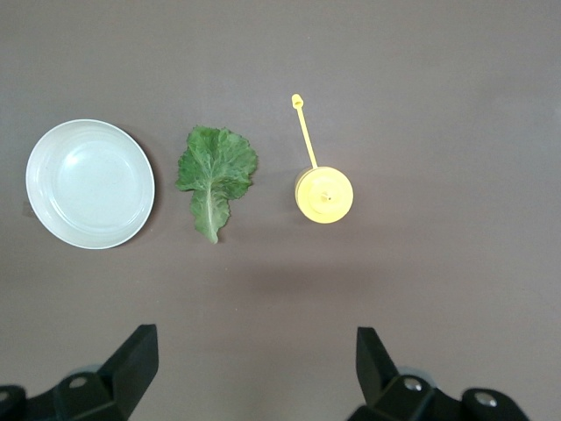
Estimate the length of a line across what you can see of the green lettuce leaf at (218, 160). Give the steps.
Actual size ≈ 13.7 cm
Edge pixels: (190, 209), (235, 133)
Apparent size = √((235 - 190)² + (209 - 133)²) = 88 px
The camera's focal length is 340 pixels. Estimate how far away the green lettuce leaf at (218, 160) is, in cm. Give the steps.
Distance = focal length · actual size / apparent size = 340 · 13.7 / 88 = 52.9 cm
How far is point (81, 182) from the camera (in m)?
0.53
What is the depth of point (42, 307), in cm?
56.5
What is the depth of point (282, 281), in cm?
55.2
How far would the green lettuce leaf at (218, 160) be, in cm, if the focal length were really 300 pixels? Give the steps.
Distance = focal length · actual size / apparent size = 300 · 13.7 / 88 = 46.7 cm
